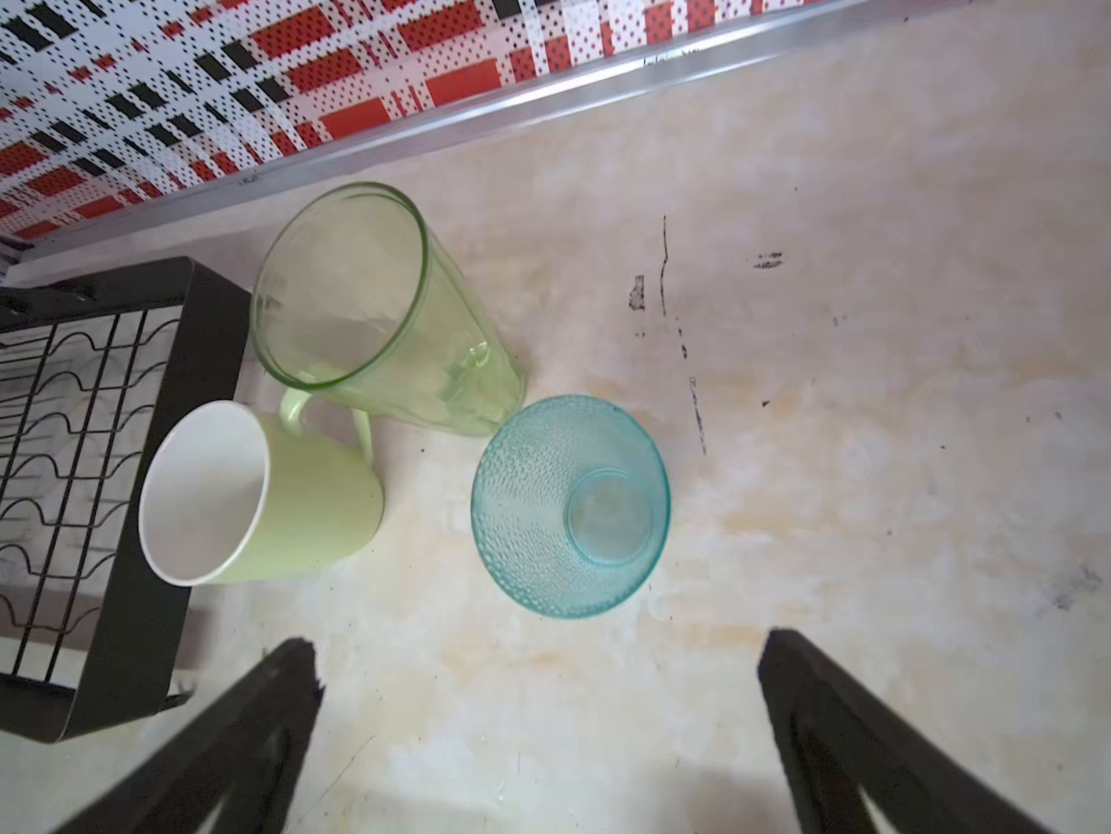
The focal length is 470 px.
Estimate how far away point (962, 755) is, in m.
0.198
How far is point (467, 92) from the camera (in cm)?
42.2
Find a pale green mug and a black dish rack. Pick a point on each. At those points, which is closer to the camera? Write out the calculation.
Pale green mug: at (246, 473), depth ≈ 27.1 cm
Black dish rack: at (19, 383), depth ≈ 47.1 cm
Depths: 27.1 < 47.1
Closer: pale green mug
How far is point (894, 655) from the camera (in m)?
0.214
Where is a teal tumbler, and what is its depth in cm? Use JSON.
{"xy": [570, 493], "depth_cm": 27.8}
